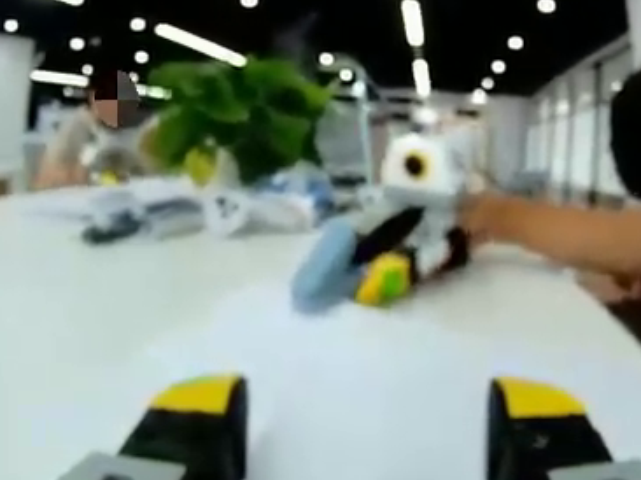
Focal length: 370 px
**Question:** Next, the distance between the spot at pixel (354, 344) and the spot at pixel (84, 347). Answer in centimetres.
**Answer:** 17.0 cm

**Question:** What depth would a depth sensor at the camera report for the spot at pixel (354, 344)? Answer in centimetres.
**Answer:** 22.4 cm

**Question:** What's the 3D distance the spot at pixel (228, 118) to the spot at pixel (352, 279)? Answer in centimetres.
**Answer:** 29.6 cm

